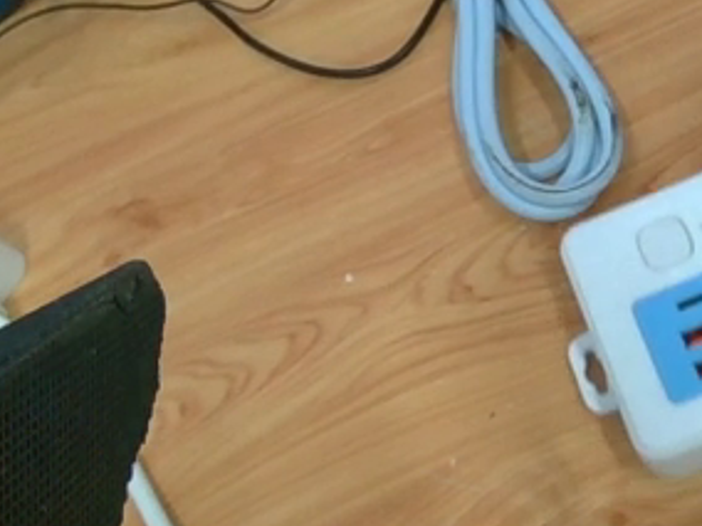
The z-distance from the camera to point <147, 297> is 147 mm.
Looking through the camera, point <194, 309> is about 412 mm away.
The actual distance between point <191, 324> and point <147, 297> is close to 267 mm.
